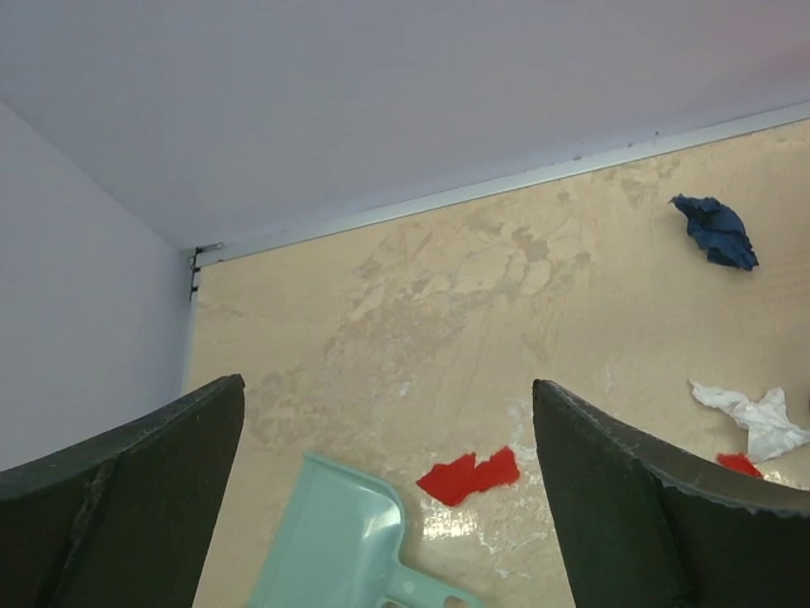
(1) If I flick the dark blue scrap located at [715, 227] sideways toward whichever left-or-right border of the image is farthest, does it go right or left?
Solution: Left.
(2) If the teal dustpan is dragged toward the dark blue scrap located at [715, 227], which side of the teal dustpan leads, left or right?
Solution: Right.
